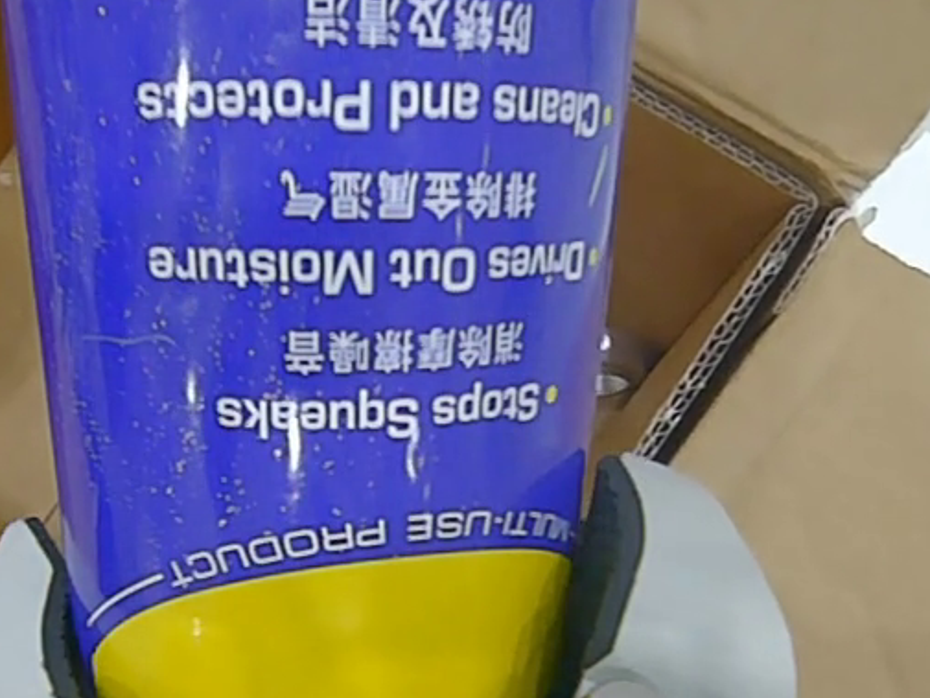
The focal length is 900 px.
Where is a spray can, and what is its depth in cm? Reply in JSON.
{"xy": [308, 54], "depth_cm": 6.9}
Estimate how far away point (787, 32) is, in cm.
18.9
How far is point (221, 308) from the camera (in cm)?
7.6
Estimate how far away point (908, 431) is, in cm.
19.0
